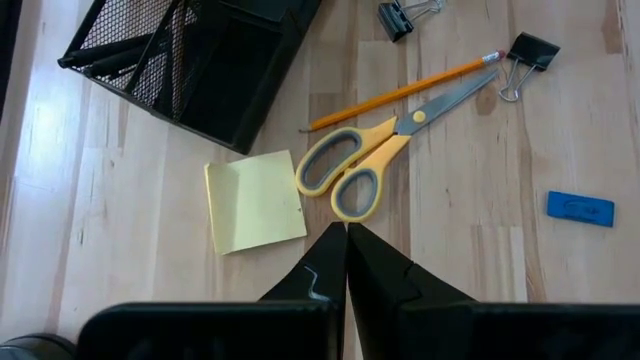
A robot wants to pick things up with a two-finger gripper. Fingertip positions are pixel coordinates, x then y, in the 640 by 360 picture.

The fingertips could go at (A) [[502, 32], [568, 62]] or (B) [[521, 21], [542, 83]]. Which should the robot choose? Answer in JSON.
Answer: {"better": "A", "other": "slips"}

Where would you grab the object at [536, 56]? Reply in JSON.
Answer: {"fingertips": [[507, 38], [557, 65]]}

